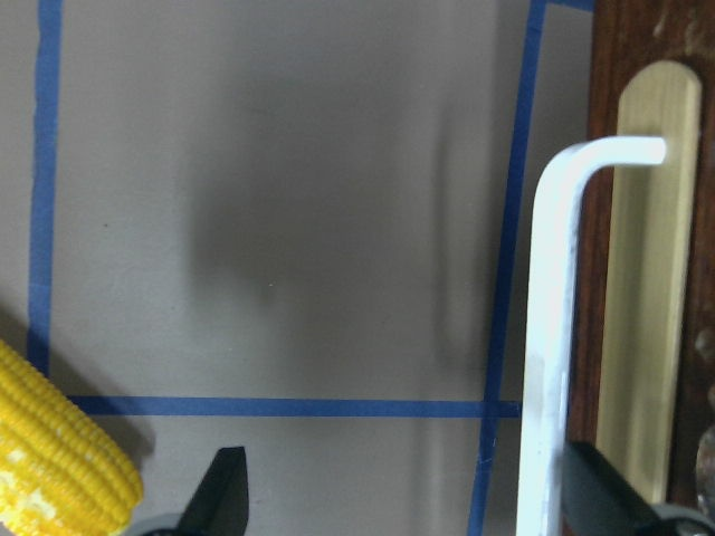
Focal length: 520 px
<question>By how much should the gripper move forward to bring its tips level with the corn in inches? Reply in plain English.</question>
<answer>Approx. 2.1 inches.</answer>
<question>The corn, left of the hand or right of it? Reply in plain English.</question>
<answer>Looks like left.</answer>
